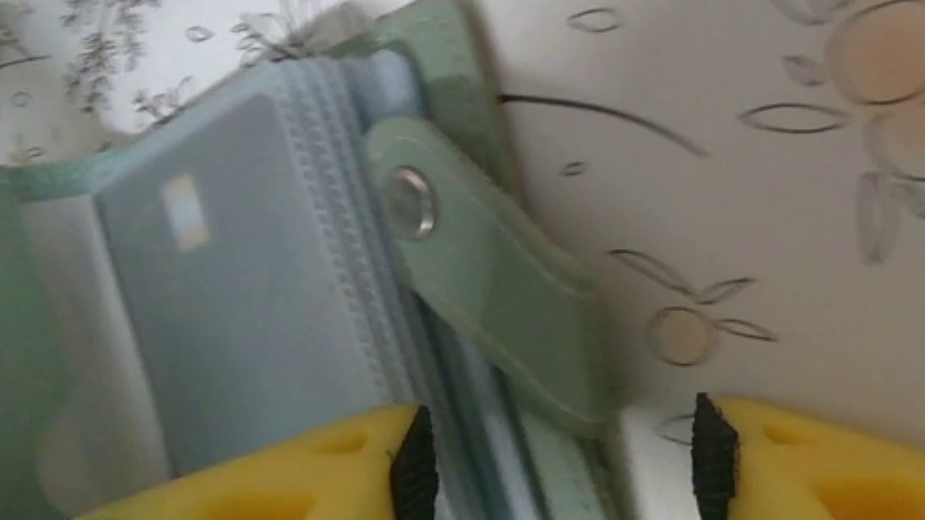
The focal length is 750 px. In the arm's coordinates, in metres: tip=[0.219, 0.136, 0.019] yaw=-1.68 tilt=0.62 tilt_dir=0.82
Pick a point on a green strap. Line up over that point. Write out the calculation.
Green strap: pixel (509, 290)
Where the gripper would land: (570, 430)
Offset right in the image ~ -0.007 m
Offset up in the image ~ 0.018 m
Image right, in the arm's axes = (cos(yaw), sin(yaw)) = (cos(-1.68), sin(-1.68)) = (-0.109, -0.994)
Image up, in the arm's axes = (-sin(yaw), cos(yaw)) = (0.994, -0.109)
Move = offset right * image right + offset up * image up = -0.007 * (-0.109, -0.994) + 0.018 * (0.994, -0.109) = (0.019, 0.005) m
Goal = tip + move = (0.219, 0.136) + (0.019, 0.005) = (0.238, 0.141) m
Length of the move = sqrt(0.019**2 + 0.005**2) = 0.01965 m
Already lined up (within 0.02 m)? 0.01965 < 0.02, so yes
